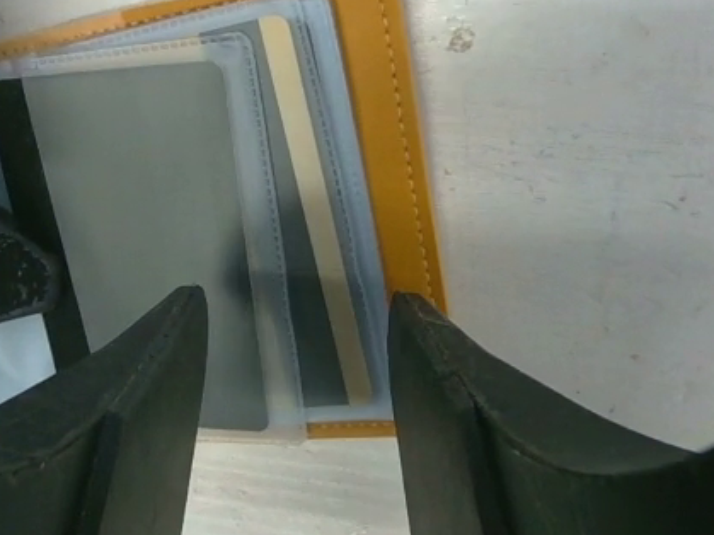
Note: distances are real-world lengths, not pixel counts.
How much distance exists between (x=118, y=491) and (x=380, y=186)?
9.4cm

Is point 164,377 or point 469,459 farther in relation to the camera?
point 164,377

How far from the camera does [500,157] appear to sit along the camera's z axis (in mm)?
152

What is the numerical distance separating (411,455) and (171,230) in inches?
3.09

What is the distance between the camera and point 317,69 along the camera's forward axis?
0.150 m

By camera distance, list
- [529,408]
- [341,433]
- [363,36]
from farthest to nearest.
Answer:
[341,433], [363,36], [529,408]

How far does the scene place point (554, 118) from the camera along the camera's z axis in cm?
14.7

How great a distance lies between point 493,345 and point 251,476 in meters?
0.071

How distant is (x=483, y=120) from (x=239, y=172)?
0.053m

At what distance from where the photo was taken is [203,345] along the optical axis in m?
0.139

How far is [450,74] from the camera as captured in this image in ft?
0.486

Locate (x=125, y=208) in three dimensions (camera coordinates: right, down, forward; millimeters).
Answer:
(-53, -13, 165)

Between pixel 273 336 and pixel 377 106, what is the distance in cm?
5.8

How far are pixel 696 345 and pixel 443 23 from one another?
8.3 cm

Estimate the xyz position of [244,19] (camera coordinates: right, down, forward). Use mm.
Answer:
(-23, -51, 149)

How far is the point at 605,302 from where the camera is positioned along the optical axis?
158mm

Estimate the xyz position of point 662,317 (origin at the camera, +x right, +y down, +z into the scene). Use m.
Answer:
(0.062, 0.010, 0.156)

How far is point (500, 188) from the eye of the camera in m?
0.154

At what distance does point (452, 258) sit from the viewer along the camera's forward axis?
16.1cm

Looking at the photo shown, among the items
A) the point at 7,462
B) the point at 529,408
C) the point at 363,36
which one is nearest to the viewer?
the point at 7,462

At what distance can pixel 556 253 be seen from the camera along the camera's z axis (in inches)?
6.15

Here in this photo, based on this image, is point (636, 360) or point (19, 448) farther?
point (636, 360)

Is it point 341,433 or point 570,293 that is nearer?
point 570,293
